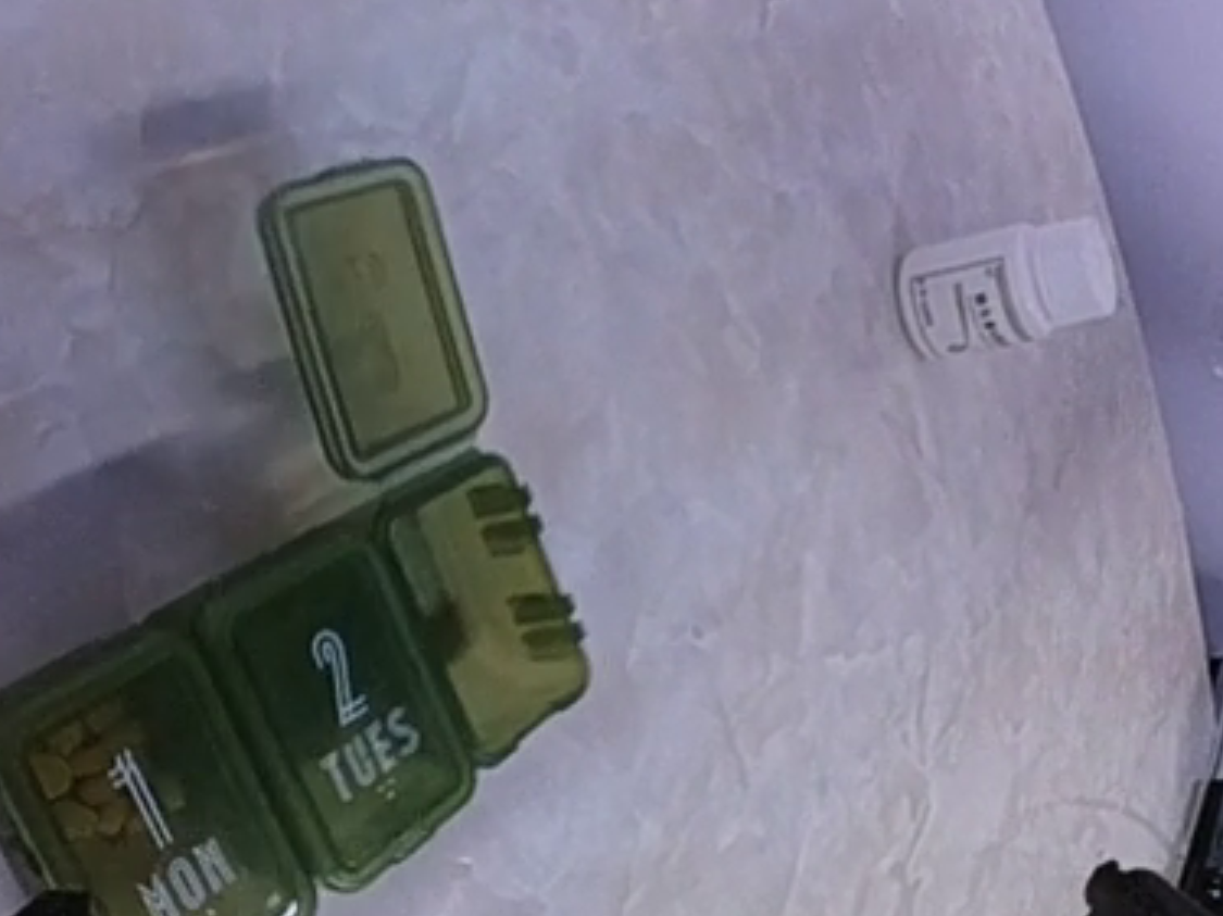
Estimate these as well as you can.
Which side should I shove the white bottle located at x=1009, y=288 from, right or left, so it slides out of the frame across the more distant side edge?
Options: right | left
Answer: right
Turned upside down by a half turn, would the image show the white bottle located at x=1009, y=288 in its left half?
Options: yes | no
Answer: yes
